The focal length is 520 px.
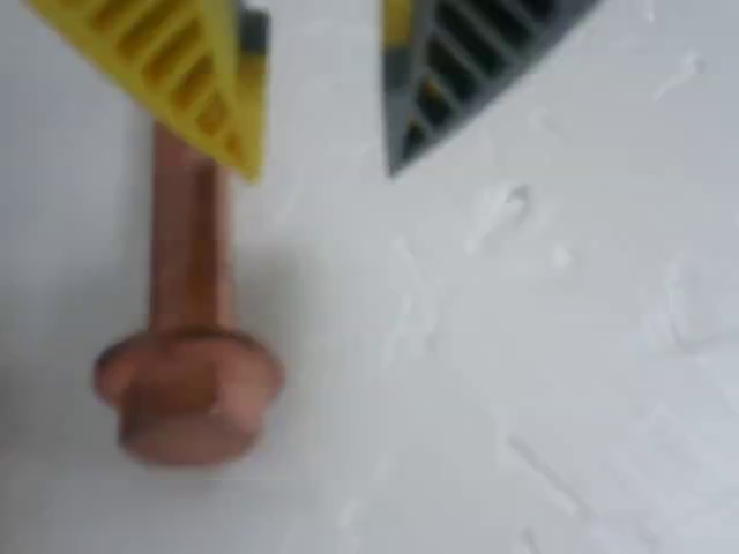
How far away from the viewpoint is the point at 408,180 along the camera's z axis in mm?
134

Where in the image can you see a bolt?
[191, 347]
